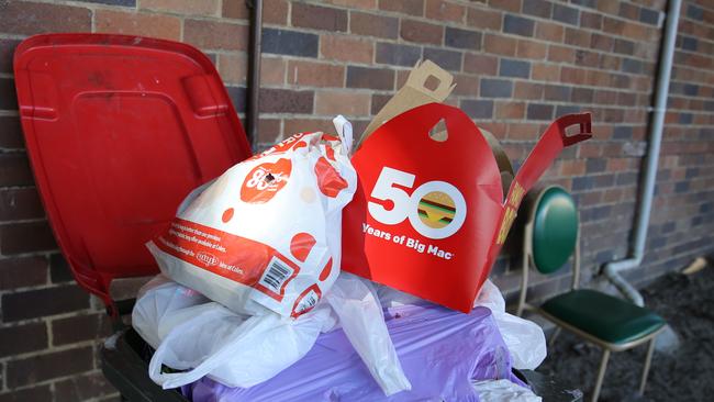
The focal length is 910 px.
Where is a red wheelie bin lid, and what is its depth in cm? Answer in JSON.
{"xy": [120, 142], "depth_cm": 175.0}
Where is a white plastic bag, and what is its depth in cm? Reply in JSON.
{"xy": [266, 229], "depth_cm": 146.6}
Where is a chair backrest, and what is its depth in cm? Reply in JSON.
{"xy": [549, 236], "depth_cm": 282.1}
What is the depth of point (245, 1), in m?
2.05
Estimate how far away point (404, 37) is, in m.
2.38
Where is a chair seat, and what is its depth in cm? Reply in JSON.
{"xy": [603, 315], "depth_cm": 272.5}
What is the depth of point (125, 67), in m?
1.77
